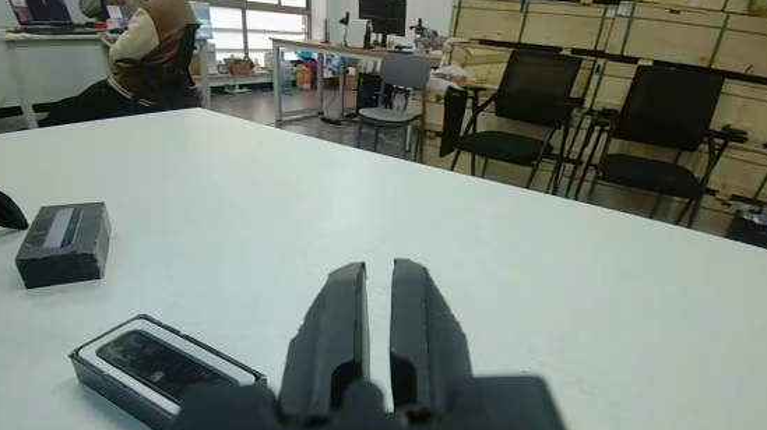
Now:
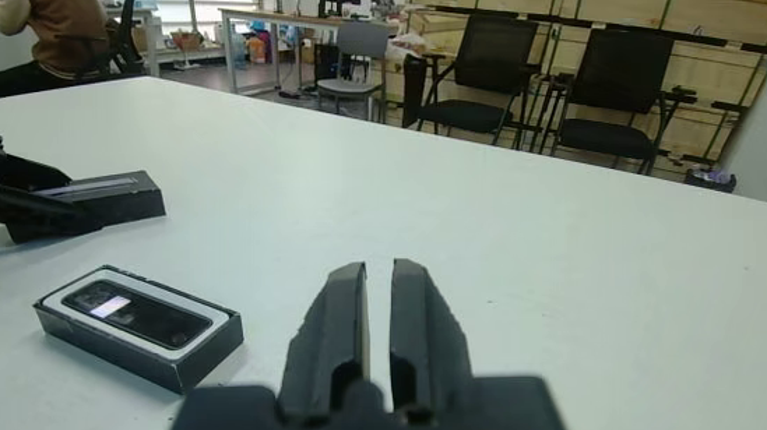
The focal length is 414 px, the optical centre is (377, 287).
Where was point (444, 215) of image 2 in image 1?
[478, 267]
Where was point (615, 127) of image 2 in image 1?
[659, 164]
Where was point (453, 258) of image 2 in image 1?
[485, 317]
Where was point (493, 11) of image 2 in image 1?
[537, 46]
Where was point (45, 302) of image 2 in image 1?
[80, 352]
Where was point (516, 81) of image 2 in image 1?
[557, 114]
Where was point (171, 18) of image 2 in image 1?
[224, 45]
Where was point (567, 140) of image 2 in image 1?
[609, 175]
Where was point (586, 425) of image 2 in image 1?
out of view
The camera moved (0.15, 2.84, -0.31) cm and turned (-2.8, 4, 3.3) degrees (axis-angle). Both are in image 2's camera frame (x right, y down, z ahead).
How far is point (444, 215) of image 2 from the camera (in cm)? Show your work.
In image 1: (478, 267)
Lens distortion: small
Corrected for the turn = (478, 267) rotated by (2.8, -4, -3.3) degrees = (446, 242)
Parallax in y = 242 - 215 = 27 px
Pixels from centre = 242 - 287 = -45 px
Depth = (focal length * move down - pixels from centre * move ahead) / parallax = (414 * 2.84 - (-45) * (-0.31)) / 27 = (1175.76 - 13.95) / 27 = 1161.81 / 27 = 43.0 cm
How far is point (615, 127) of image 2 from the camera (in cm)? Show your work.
In image 1: (659, 164)
Lens distortion: small
Corrected for the turn = (659, 164) rotated by (2.8, -4, -3.3) degrees = (615, 133)
Parallax in y = 133 - 127 = 6 px, too small to triangulate
Depth: about 232.2 cm
